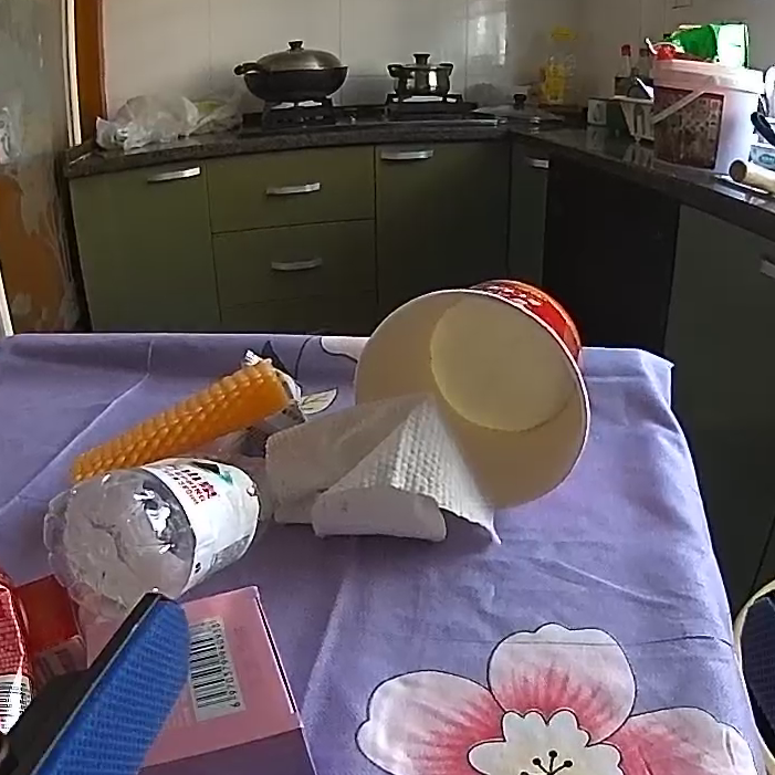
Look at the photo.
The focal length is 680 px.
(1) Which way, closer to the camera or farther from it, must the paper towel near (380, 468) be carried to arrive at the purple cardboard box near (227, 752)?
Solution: Closer.
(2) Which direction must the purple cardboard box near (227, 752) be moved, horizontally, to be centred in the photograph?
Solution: Right.
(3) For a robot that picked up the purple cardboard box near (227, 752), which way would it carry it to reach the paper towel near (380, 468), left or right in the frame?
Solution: Right.
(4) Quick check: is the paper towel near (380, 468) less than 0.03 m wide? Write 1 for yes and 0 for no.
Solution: 0
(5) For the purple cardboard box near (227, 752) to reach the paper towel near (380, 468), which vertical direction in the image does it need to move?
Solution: Up.
